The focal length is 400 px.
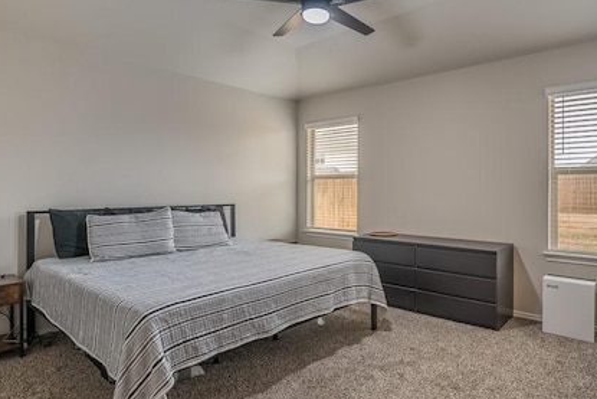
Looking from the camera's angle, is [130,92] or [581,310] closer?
[581,310]

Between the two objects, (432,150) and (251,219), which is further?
(251,219)

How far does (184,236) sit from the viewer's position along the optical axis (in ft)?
13.7

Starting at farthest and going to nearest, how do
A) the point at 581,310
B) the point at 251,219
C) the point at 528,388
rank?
the point at 251,219 > the point at 581,310 > the point at 528,388

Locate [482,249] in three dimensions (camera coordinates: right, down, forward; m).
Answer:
(1.74, 0.47, 3.58)

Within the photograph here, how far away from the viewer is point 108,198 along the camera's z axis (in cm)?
430

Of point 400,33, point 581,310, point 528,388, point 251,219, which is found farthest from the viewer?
point 251,219

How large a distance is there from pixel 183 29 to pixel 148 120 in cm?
105

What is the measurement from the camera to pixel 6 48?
3.71 meters

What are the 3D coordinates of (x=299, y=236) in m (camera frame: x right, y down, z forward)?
(0.06, 0.55, 6.07)

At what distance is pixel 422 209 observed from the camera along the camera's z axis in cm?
458

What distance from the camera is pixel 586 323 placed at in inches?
123

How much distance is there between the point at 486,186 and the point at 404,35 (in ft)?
5.78

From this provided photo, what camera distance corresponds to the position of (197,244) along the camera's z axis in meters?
4.22

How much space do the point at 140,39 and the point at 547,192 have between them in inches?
165

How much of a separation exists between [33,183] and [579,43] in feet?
16.5

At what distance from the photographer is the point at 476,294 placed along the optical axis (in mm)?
3603

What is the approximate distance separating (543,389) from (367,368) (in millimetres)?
1157

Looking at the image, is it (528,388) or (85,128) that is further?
(85,128)

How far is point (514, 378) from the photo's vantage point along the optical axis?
2595 millimetres

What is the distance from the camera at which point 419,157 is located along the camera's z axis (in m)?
4.58

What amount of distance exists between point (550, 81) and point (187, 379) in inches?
155

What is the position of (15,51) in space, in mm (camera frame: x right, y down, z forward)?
(-2366, -1267, 3753)
